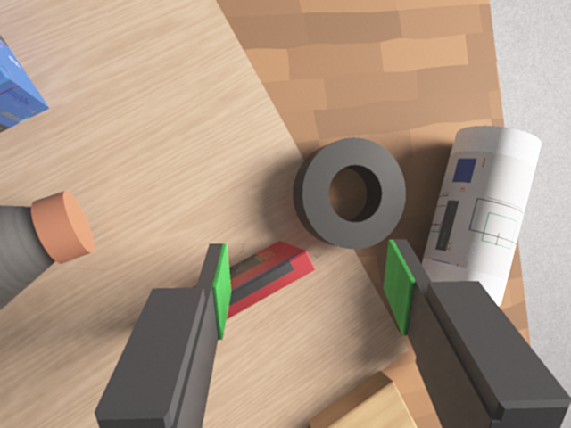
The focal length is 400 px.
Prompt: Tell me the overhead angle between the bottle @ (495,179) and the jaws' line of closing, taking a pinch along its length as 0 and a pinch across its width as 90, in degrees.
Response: 73 degrees

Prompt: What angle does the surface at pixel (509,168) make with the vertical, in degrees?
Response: 76 degrees

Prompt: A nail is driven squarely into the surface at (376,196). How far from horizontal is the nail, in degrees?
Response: 0 degrees

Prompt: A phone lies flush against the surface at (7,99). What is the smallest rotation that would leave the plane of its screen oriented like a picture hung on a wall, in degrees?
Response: 0 degrees

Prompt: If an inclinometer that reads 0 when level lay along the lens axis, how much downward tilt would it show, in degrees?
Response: 75 degrees

